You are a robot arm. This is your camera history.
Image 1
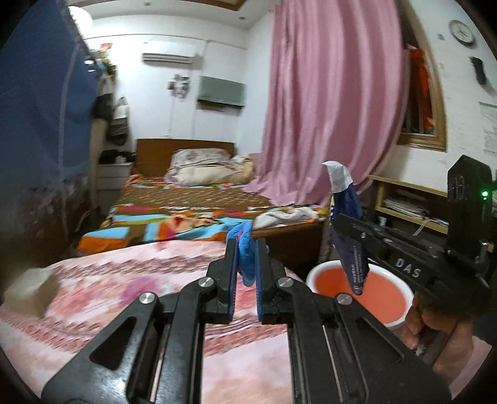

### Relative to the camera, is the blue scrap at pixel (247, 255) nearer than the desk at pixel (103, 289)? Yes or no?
yes

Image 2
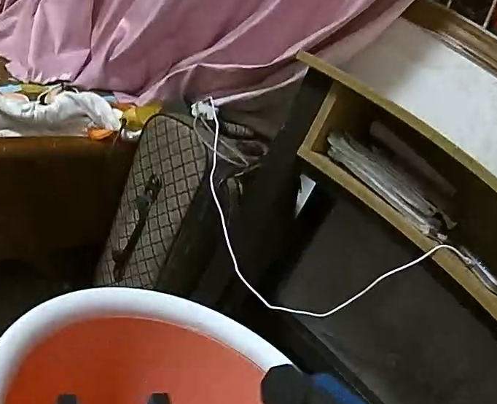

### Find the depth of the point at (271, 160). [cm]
approximately 73.4 cm

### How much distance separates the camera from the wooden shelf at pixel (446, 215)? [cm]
approximately 67.2 cm

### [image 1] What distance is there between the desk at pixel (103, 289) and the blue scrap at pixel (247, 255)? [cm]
approximately 28.6 cm

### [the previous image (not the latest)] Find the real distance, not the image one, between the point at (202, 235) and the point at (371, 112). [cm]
approximately 116.6 cm

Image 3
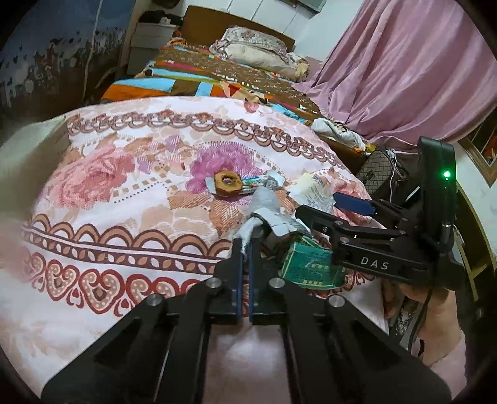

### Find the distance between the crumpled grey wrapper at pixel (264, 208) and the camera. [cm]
approximately 13.7 cm

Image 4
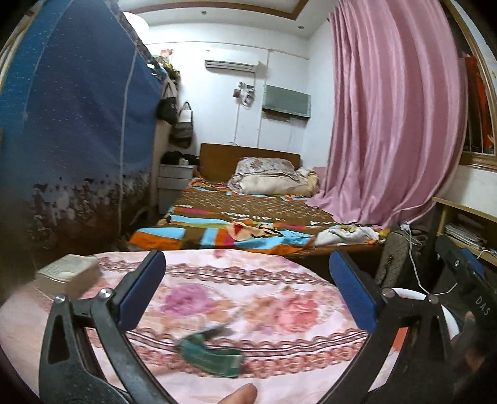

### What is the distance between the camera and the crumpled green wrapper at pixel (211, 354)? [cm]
approximately 14.1 cm

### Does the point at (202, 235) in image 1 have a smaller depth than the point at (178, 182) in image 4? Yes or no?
yes

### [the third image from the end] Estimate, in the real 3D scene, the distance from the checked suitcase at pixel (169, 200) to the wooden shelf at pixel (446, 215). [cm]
approximately 49.2 cm

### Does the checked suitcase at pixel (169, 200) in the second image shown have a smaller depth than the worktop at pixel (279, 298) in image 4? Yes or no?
no

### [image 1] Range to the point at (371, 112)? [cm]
approximately 90.2 cm

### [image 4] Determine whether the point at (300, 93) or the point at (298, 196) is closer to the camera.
the point at (298, 196)

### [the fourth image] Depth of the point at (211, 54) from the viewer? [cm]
approximately 216.9 cm

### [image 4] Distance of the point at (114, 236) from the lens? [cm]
approximately 103.9 cm

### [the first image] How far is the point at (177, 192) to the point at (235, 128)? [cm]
approximately 162.2 cm

